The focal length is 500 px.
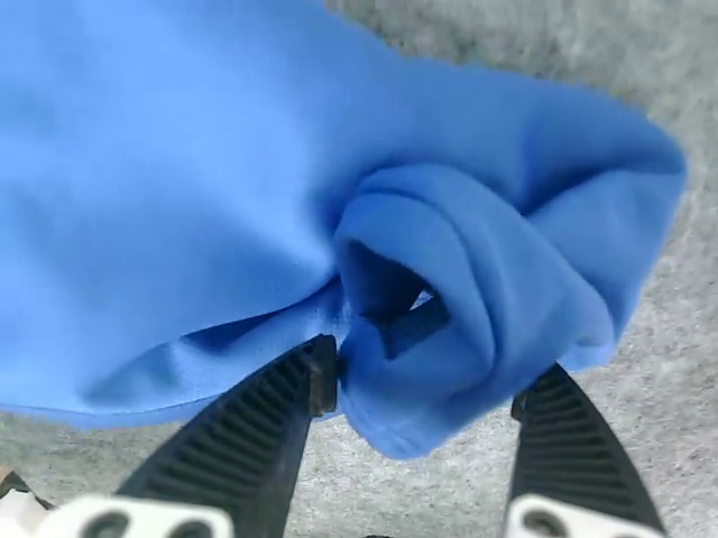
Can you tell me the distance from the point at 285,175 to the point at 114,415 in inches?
3.15

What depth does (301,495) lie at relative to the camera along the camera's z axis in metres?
0.237

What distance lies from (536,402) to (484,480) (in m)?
0.144

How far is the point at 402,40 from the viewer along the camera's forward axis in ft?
0.413

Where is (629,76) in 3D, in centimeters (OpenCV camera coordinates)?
(6.7, -5.0, 13.1)

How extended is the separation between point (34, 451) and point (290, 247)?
178mm

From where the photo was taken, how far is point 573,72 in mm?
130

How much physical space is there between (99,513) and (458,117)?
0.096 m

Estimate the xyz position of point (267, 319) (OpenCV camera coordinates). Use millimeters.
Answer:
(-26, 13, 129)

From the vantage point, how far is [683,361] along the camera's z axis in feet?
0.620

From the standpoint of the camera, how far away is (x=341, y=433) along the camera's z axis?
0.211m

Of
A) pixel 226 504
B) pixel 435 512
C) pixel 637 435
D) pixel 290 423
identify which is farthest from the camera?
pixel 435 512

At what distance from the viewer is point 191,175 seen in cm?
11.5

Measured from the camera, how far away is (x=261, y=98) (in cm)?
10.6

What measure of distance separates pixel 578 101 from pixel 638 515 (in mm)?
86

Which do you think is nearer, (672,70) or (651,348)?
(672,70)

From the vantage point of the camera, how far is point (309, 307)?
0.424 ft

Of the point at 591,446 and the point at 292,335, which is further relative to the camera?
the point at 292,335

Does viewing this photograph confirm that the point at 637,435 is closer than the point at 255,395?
No

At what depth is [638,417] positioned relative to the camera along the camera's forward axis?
20.6cm

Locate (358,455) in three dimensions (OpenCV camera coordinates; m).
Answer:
(-0.005, 0.081, 0.219)

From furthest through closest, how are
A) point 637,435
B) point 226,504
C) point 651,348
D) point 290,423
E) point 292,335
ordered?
point 637,435 > point 651,348 > point 292,335 > point 290,423 > point 226,504

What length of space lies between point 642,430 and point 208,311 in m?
0.185
